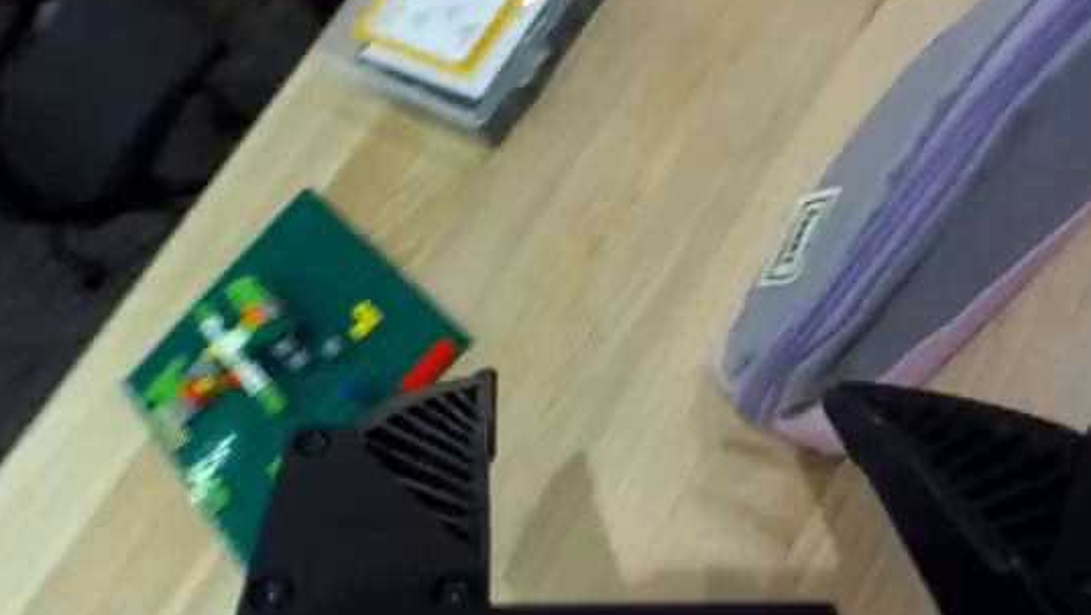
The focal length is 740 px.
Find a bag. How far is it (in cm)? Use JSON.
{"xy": [951, 216], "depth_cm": 24.7}
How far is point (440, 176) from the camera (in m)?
0.427
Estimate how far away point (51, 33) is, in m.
1.434
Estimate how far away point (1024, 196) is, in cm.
26.5
